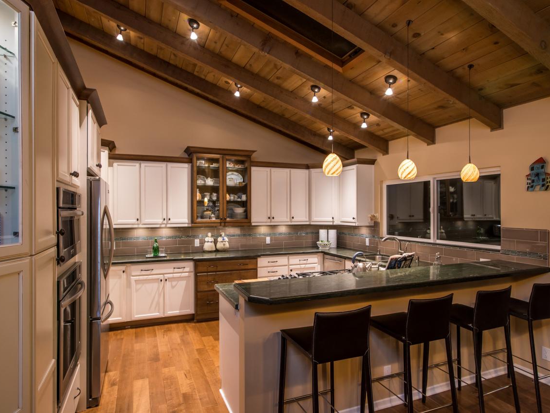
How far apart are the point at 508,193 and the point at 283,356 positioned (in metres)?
2.70

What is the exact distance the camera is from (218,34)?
10.7 feet

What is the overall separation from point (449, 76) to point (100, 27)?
396cm

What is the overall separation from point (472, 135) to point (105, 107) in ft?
15.3

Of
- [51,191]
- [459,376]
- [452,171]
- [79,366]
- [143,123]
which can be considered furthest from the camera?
[143,123]

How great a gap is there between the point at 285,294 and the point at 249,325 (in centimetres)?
32

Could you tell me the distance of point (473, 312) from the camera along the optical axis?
2.51m

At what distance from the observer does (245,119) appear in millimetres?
5233

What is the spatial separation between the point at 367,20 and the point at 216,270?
3376 millimetres

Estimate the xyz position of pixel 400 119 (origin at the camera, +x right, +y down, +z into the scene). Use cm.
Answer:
(143, -99, 369)

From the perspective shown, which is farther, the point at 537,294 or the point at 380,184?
the point at 380,184

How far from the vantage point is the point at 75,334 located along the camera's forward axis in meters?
2.12

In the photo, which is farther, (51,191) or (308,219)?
(308,219)

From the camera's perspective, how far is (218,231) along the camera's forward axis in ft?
16.6

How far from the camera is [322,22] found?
2364 mm

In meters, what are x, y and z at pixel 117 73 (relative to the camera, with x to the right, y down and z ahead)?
(-2.27, -1.92, 4.54)

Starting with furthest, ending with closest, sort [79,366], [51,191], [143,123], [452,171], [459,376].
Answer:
[143,123] > [452,171] > [459,376] > [79,366] > [51,191]

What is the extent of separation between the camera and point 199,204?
464 cm

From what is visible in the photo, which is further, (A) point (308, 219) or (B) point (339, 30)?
(A) point (308, 219)

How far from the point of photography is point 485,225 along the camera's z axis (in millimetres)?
3483

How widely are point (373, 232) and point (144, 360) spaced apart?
350 cm

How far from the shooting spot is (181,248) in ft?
15.7

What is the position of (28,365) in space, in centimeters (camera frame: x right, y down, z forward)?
(-95, 61, 120)
